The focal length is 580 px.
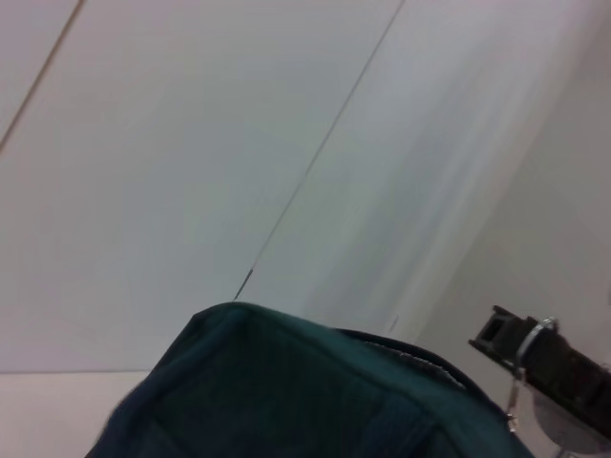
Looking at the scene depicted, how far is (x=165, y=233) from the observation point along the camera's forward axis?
541 millimetres

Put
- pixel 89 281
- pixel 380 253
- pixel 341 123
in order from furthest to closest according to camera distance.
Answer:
1. pixel 380 253
2. pixel 341 123
3. pixel 89 281

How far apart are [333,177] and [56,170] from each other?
0.410m

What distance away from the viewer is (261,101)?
564 mm

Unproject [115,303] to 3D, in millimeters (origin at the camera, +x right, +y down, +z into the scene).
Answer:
(-168, 66, 533)

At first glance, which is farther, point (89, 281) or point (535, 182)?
point (535, 182)

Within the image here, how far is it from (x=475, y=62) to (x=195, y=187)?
0.637 m

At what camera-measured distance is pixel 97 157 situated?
0.438m

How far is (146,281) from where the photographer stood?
0.553 m

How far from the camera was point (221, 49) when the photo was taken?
488 mm

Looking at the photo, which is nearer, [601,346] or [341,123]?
[341,123]

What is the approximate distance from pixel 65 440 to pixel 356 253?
596mm

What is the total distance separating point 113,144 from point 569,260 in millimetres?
1525

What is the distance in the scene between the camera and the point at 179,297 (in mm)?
609

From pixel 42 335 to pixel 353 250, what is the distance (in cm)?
55.1

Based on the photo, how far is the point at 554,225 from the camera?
1688 millimetres

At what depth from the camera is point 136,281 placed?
1.777ft

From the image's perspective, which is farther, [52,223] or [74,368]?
[74,368]

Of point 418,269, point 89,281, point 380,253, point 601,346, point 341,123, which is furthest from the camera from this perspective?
point 601,346

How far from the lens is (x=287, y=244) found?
747 mm

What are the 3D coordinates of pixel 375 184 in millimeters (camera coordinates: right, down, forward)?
(116, -72, 885)

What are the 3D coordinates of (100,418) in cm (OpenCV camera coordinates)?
(-16.6, 15.6, 49.0)

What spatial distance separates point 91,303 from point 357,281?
587 mm
